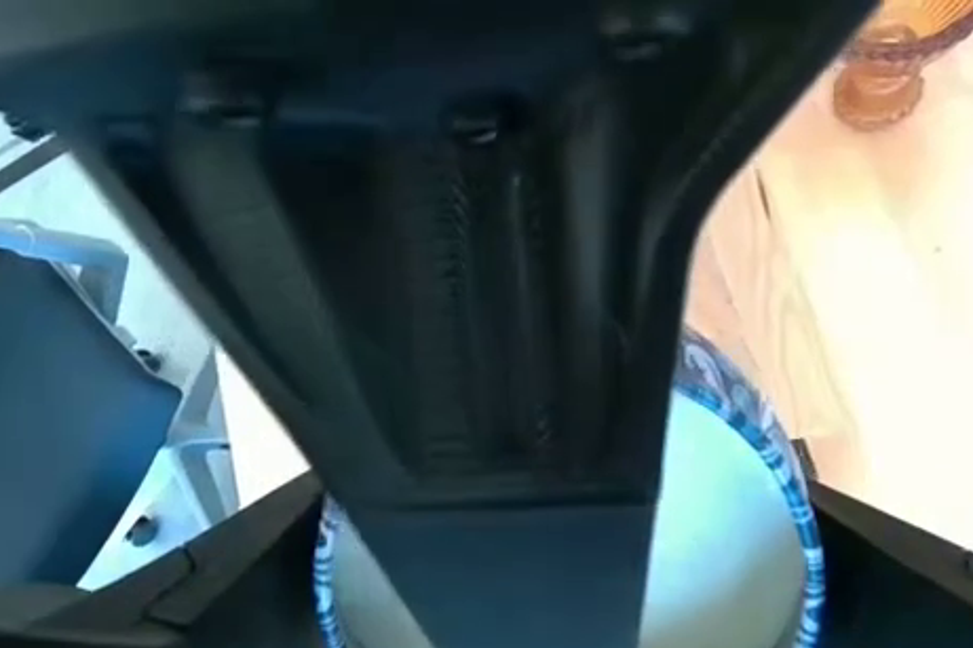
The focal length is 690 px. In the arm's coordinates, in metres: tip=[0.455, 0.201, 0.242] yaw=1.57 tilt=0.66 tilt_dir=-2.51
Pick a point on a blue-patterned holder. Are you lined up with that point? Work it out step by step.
Blue-patterned holder: at (710, 380)
Going straight down, the gripper lands at: (558, 494)
Error right in the picture: about 0.027 m
Error up in the picture: about 0.013 m
Picture right, in the arm's axes = (cos(yaw), sin(yaw)) = (cos(1.57), sin(1.57)) = (0.001, 1.000)
Picture up, in the arm's axes = (-sin(yaw), cos(yaw)) = (-1.000, 0.001)
Move = error right * picture right + error up * picture up = 0.027 * (0.001, 1.000) + 0.013 * (-1.000, 0.001) = (-0.013, 0.027) m
Goal = tip + move = (0.455, 0.201) + (-0.013, 0.027) = (0.442, 0.228) m
Distance to move = sqrt((-0.013)^2 + 0.027^2) = 0.030 m
Lined up (within 0.02 m)? 0.030 >= 0.02, so no
